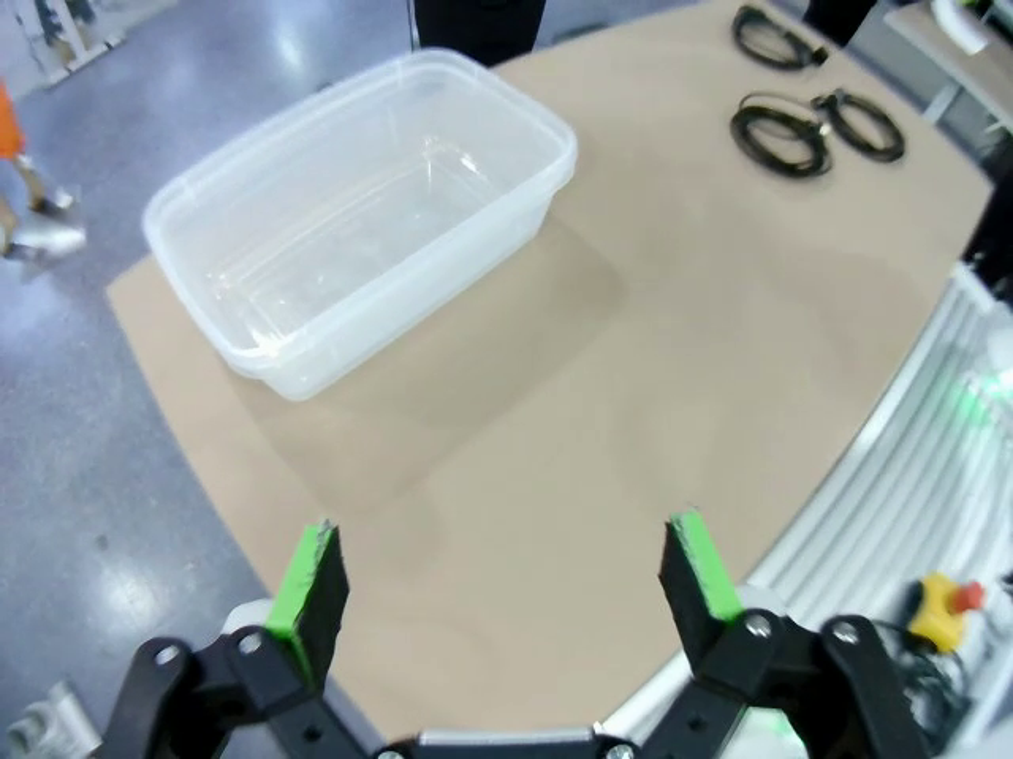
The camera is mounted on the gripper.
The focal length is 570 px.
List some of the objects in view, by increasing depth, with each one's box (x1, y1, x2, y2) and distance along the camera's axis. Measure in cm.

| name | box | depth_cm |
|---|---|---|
| clear plastic container | [144, 51, 576, 400] | 51.5 |
| black coiled cable | [730, 92, 833, 179] | 65.5 |
| black coiled cable | [812, 89, 905, 163] | 67.3 |
| black coiled cable | [731, 5, 828, 71] | 74.3 |

